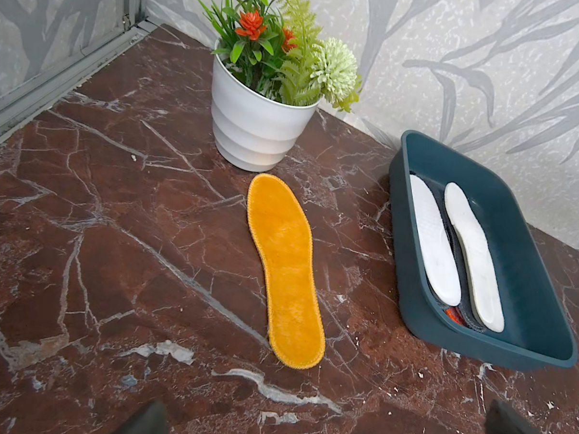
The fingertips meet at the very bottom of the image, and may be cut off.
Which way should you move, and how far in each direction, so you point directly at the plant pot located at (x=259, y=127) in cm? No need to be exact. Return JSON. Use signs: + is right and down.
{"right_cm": -8, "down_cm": -3}
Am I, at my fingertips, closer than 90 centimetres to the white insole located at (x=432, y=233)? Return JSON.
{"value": true}
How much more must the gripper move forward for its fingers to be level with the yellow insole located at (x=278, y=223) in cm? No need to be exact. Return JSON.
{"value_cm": 30}
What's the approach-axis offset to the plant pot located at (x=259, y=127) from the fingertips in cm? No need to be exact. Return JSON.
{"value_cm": 31}
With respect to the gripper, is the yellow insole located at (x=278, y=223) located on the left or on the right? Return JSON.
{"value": "left"}
